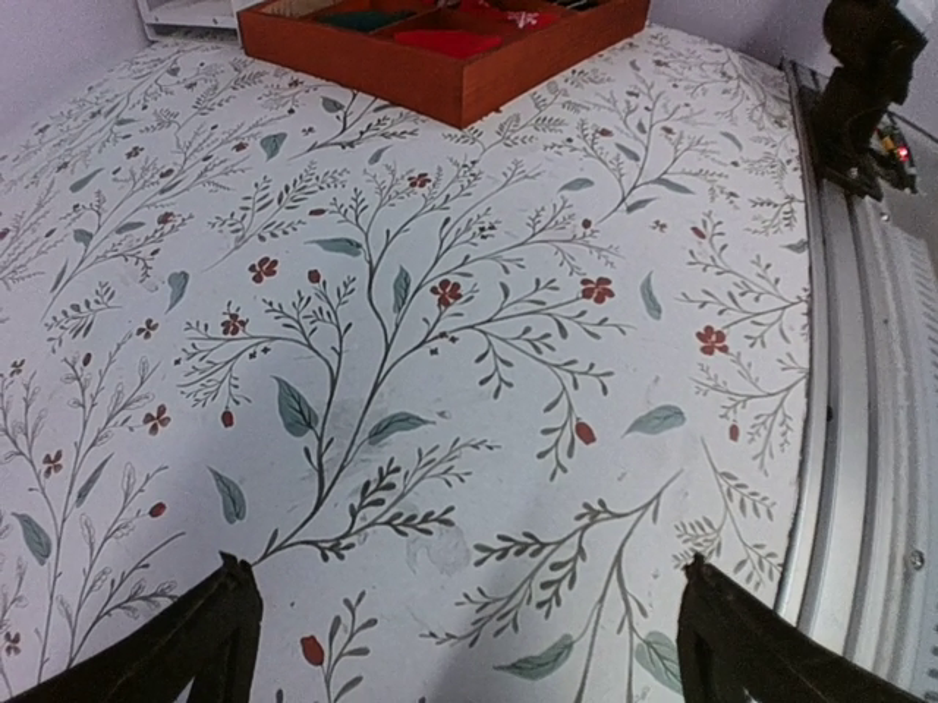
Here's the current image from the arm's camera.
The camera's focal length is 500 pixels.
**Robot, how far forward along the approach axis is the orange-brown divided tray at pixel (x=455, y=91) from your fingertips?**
0.277 metres

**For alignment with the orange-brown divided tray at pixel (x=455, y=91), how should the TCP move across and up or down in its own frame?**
left: 0.008 metres, up: 0.108 metres

